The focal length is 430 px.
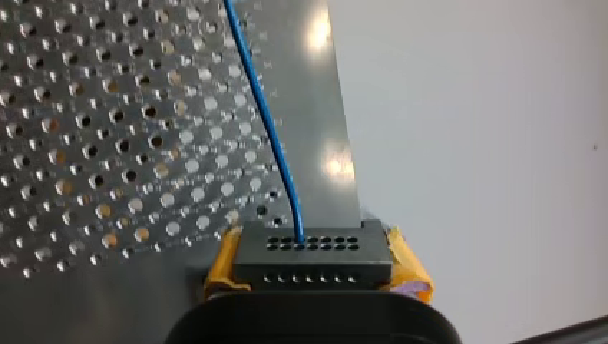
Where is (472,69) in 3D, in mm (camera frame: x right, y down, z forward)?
(138, -95, 360)

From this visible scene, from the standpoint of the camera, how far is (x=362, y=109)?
340 mm

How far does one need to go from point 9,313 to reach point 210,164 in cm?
15.6

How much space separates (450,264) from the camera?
0.378m

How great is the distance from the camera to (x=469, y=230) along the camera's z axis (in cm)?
37.7

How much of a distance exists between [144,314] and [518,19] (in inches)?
14.69

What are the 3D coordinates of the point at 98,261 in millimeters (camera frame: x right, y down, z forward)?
(-136, 51, 283)

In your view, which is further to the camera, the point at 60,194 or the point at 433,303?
the point at 433,303

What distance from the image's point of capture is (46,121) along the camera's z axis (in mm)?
271

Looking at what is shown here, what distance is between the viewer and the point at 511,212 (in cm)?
38.4

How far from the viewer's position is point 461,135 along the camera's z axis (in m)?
0.364

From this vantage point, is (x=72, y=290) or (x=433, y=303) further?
(x=433, y=303)

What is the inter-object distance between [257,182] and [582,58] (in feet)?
1.024

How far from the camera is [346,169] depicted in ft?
1.034

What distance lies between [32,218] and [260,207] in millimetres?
143

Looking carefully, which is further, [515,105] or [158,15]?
[515,105]

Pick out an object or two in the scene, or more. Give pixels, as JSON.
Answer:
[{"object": "thin blue cable", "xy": [266, 122]}, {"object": "black rectangular multi-hole connector", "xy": [313, 264]}]

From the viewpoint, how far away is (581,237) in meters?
0.403
